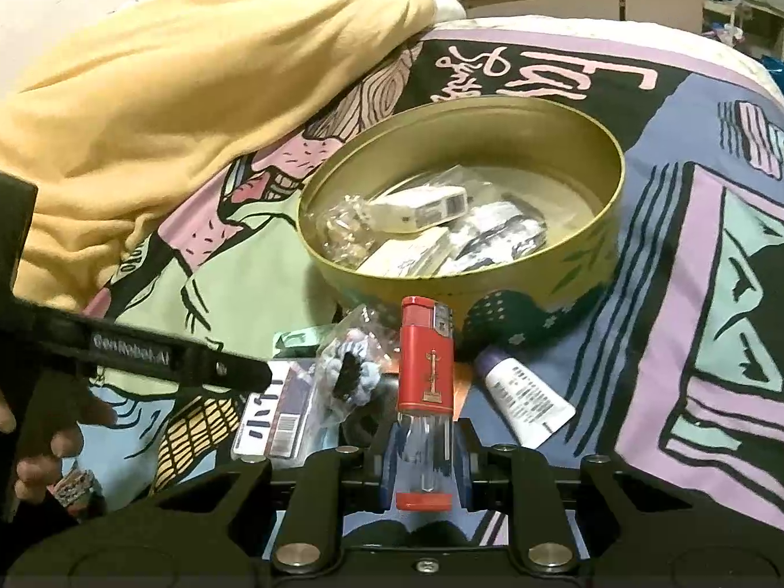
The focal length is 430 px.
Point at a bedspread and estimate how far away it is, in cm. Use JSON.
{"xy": [775, 309], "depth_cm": 24.9}
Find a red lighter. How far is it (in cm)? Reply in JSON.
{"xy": [427, 367], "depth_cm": 14.0}
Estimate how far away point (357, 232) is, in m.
0.375
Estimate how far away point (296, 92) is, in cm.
57.8
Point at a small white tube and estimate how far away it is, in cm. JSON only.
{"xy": [524, 396], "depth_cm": 25.5}
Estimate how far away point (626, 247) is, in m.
0.325
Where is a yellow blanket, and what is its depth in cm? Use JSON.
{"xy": [171, 108], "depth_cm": 45.0}
